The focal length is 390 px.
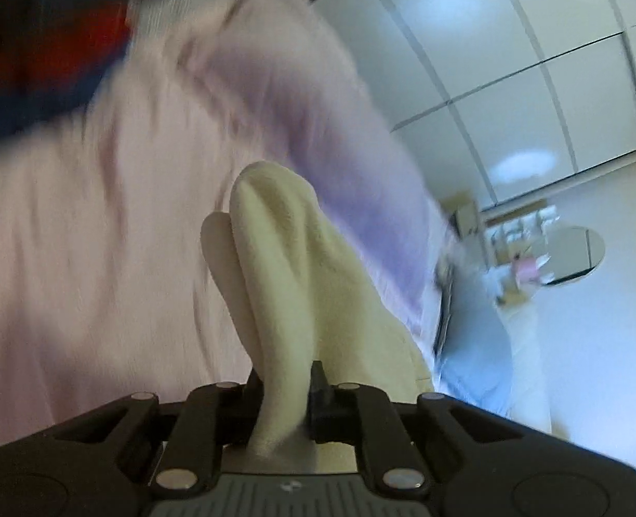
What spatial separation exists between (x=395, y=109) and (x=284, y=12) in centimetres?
155.3

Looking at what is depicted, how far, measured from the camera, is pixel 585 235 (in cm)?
197.6

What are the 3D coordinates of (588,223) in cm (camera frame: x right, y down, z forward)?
(167.4, -24.2, 197.5)

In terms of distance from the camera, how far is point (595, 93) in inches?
68.31

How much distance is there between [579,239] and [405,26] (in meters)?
1.576

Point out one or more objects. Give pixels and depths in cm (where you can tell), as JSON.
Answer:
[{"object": "round glass table", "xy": [579, 250]}, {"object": "blurred pale pink sheet", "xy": [38, 255], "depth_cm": 26.4}, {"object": "cream terry garment", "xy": [293, 276]}]

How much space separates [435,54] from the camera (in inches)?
71.70

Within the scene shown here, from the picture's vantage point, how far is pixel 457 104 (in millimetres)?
1992

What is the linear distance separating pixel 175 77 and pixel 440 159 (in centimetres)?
204.5

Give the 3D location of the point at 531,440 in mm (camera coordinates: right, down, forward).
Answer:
(45, 37, 66)

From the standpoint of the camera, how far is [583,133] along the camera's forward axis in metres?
1.924

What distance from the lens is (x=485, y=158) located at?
2200mm

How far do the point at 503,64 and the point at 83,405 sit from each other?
7.470ft

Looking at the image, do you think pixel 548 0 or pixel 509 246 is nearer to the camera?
pixel 548 0

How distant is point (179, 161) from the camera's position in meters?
0.453

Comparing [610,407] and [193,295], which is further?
[610,407]

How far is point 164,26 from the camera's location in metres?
0.470

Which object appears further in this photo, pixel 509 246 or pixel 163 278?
pixel 509 246
